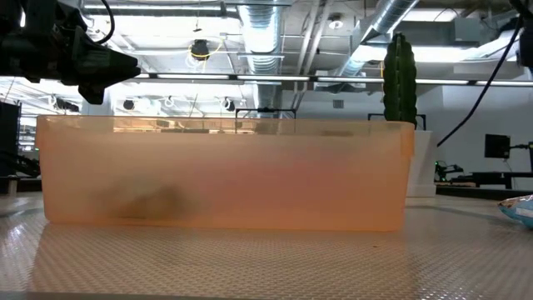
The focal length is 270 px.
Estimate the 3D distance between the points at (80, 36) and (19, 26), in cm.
10.6
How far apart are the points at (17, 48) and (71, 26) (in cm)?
7.8
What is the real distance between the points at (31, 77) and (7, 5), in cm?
9.6
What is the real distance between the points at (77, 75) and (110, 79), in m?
0.04
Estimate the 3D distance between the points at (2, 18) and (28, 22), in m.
0.12
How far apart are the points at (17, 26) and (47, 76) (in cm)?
8.9
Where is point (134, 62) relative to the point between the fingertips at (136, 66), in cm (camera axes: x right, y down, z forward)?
0.3, -0.2, -1.4
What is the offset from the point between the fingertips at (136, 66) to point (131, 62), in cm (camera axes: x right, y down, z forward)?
-0.1, -0.1, -1.7
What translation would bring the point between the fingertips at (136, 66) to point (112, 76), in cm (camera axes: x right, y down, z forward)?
-3.8, 1.5, 0.1
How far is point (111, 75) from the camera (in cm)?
41.5
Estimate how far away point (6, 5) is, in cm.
36.4
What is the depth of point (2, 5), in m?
0.36
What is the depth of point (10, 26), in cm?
38.4
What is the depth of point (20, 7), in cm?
38.5
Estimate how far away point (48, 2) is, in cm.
31.1
